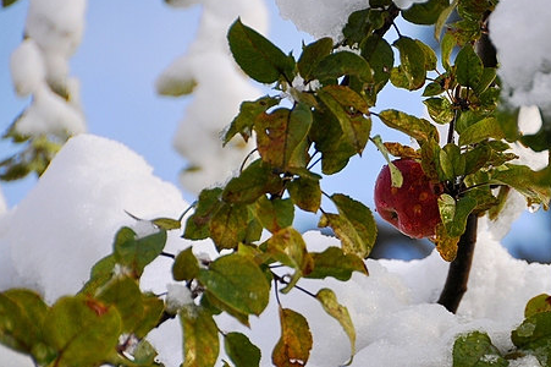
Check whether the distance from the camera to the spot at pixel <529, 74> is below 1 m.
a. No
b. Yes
b.
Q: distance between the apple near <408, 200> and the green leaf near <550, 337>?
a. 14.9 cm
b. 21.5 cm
b.
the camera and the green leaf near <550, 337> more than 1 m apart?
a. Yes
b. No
b.
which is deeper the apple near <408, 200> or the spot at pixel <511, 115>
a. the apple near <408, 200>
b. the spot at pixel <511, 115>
a.
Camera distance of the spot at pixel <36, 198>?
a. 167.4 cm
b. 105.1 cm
b.
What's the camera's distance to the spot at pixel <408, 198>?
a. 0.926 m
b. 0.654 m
a.
